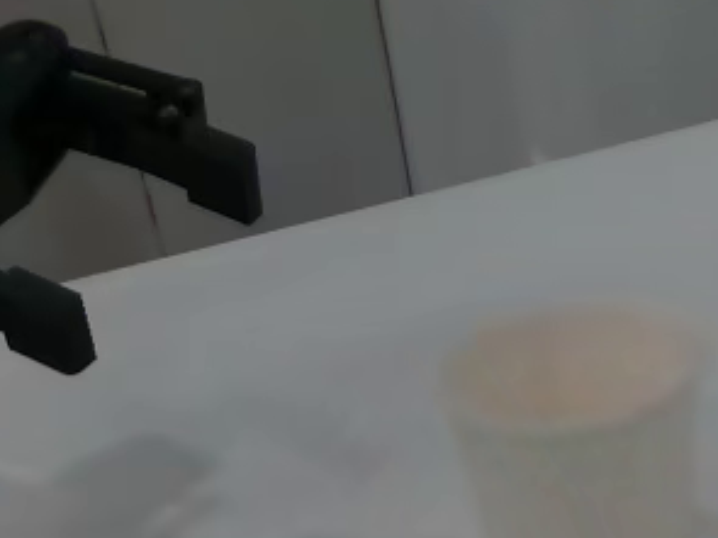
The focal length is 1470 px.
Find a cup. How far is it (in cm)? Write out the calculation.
Pixel: (565, 400)
Edges: (470, 482), (692, 482)
Size in pixels = 692 - 470 = 222 px
Physical size ≈ 6.0 cm
Depth = focal length · physical size / size in pixels = 1470 · 6.0 / 222 = 39.7 cm
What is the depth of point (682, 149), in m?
0.740
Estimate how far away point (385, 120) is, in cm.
183.8
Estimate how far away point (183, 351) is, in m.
0.608
